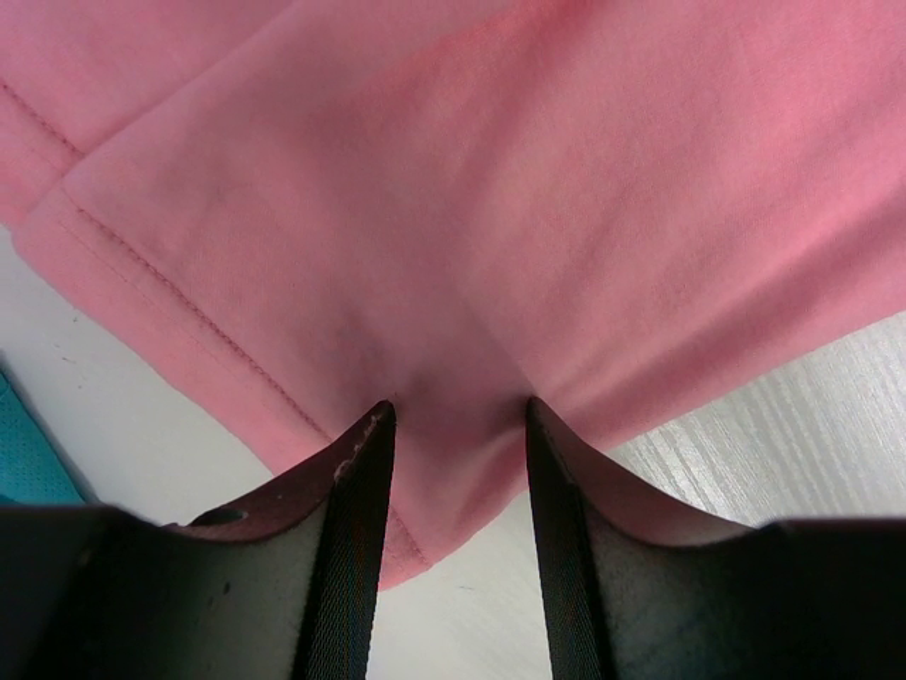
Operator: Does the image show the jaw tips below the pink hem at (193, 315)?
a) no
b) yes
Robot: b)
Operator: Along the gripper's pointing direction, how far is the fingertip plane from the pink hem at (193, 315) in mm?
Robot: 14 mm
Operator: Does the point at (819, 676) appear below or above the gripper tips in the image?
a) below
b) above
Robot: a)
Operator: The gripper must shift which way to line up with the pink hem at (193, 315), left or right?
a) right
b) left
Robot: b)
